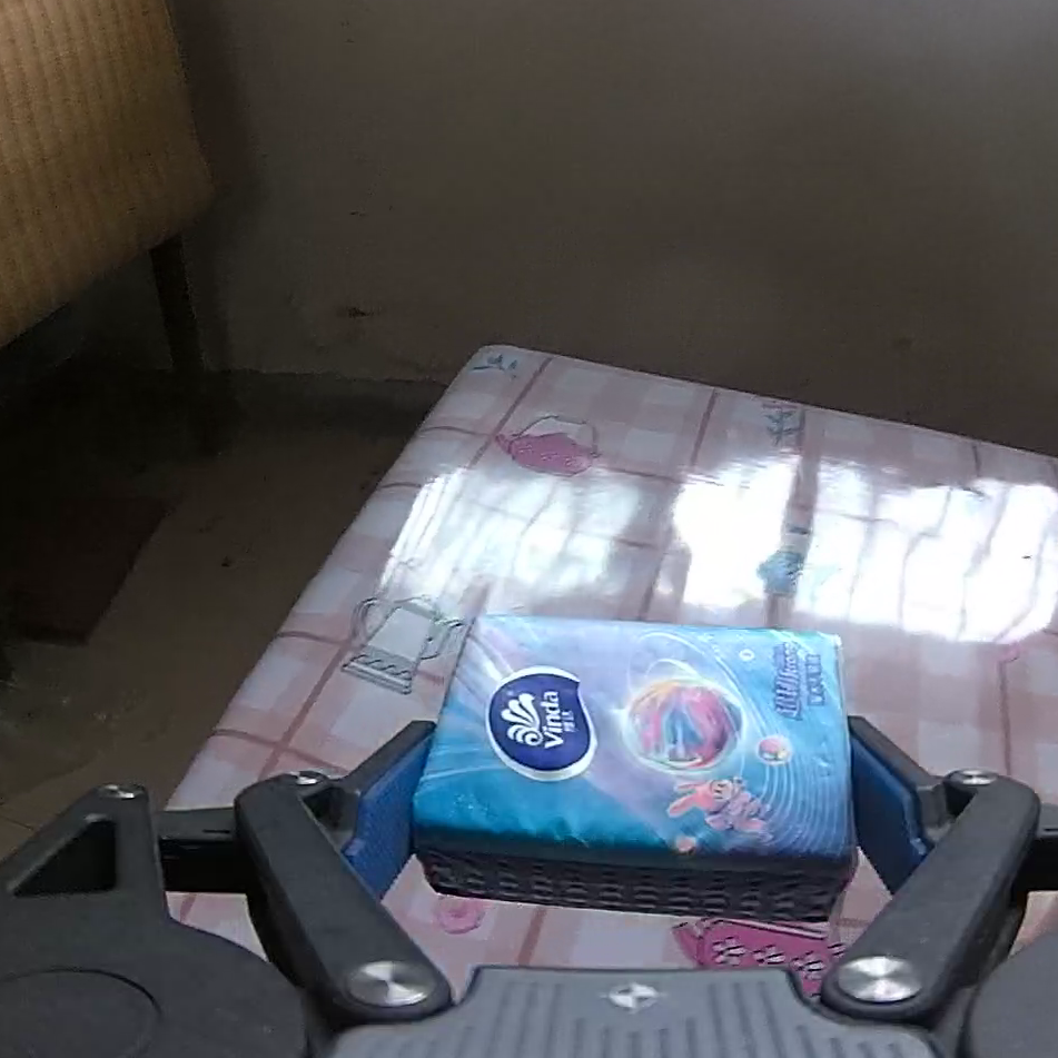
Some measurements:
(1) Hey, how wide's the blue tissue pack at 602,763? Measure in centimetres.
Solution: roughly 6.5 cm
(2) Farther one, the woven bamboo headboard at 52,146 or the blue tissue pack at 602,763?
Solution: the woven bamboo headboard
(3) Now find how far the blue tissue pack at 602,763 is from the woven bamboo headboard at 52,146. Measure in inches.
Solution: roughly 33.4 in
